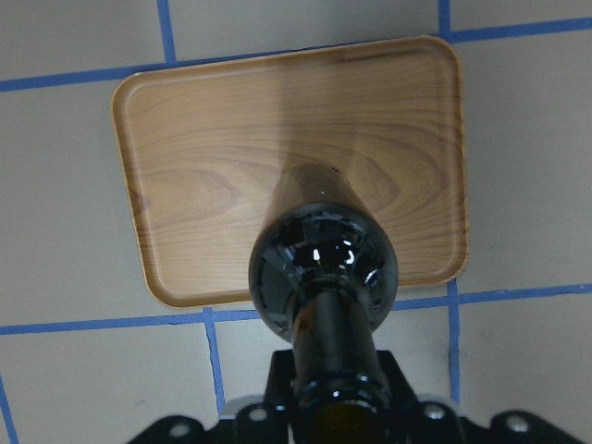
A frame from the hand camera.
- depth reading for pixel (241, 352): 17.3 inches
- pixel (548, 298) camera range: 16.4 inches
- distance camera to pixel (368, 177): 15.6 inches
- 3D dist pixel (535, 135) to pixel (368, 177): 6.1 inches
- pixel (5, 384) vs pixel (478, 96) nearer camera: Pixel (478, 96)
- pixel (425, 170) depth estimate: 15.5 inches
- estimated depth of pixel (535, 135): 15.2 inches
